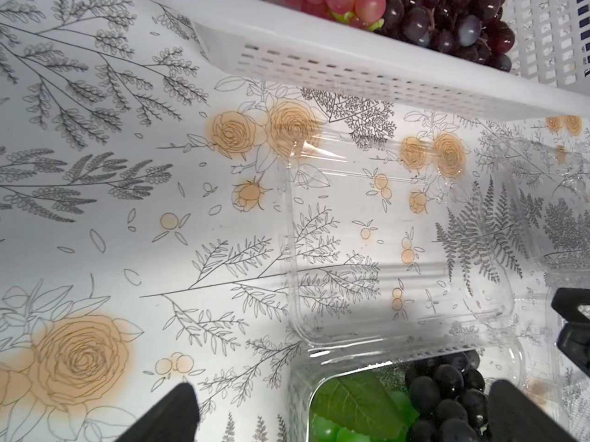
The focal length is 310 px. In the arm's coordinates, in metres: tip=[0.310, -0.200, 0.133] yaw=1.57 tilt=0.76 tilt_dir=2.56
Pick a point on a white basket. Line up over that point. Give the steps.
White basket: pixel (578, 55)
Where the gripper would land: (254, 329)
Error right in the image ≈ 0.249 m
Error up in the image ≈ 0.202 m
Image right, in the arm's axes = (cos(yaw), sin(yaw)) = (cos(1.57), sin(1.57)) = (0.001, 1.000)
Image up, in the arm's axes = (-sin(yaw), cos(yaw)) = (-1.000, 0.001)
Move = error right × image right + error up × image up = 0.249 × (0.001, 1.000) + 0.202 × (-1.000, 0.001) = (-0.202, 0.249) m
Target = tip + move = (0.310, -0.200) + (-0.202, 0.249) = (0.108, 0.049) m
Distance to move = √((-0.202)² + 0.249²) = 0.321 m
Lined up before moving (within 0.02 m)? 0.321 ≥ 0.02, so no
